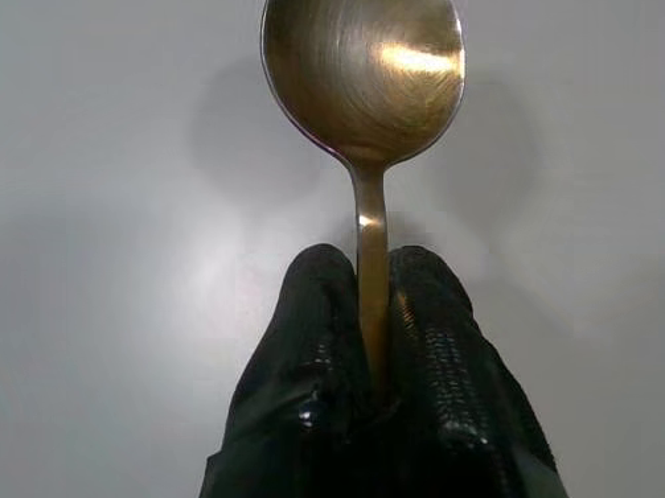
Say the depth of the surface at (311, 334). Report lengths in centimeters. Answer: Somewhere near 7.0 centimeters.
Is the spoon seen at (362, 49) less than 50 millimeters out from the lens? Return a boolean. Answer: False
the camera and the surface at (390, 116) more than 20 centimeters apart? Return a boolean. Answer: False
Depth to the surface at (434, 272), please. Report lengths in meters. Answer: Somewhere near 0.087 meters.
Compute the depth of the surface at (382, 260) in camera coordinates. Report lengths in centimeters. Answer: Looks like 9.3 centimeters.
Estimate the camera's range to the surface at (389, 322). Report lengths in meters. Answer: Depth: 0.080 meters.
